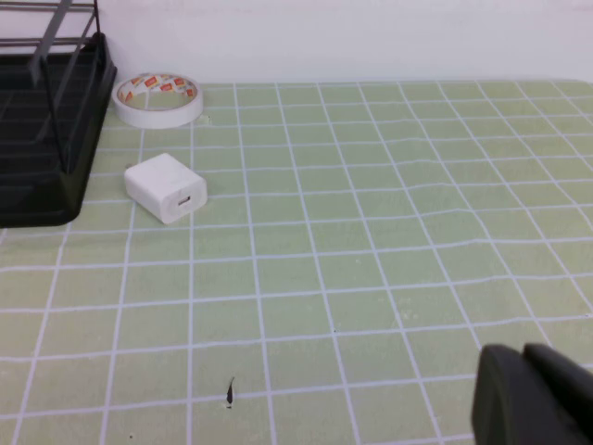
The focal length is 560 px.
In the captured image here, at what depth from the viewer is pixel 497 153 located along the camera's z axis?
0.596 meters

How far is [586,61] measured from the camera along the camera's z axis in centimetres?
73.5

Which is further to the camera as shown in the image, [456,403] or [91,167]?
[91,167]

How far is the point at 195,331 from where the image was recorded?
15.55 inches

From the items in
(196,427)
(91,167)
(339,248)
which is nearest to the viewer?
(196,427)

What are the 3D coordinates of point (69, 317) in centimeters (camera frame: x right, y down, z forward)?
(-15.9, 5.8, 39.8)

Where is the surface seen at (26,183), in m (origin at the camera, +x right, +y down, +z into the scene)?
(-0.214, -0.041, 0.452)

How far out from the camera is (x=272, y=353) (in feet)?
1.262

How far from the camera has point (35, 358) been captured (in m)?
0.371

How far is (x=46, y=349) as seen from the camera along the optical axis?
0.377 meters

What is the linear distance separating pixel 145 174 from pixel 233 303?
0.149 m

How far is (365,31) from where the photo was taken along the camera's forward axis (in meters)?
0.679

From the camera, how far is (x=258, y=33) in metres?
0.669

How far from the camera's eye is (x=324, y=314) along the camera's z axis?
16.26 inches

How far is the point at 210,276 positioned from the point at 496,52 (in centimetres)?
49.8

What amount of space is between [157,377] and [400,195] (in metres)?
0.282

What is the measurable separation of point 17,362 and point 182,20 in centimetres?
43.7

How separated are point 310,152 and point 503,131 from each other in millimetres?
225

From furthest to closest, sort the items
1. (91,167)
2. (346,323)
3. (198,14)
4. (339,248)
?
1. (198,14)
2. (91,167)
3. (339,248)
4. (346,323)

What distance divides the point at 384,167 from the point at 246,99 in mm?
194

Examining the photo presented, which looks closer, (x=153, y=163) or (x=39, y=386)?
(x=39, y=386)

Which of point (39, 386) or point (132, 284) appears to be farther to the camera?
point (132, 284)

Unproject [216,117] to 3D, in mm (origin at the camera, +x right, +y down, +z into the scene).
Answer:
(-87, -130, 622)
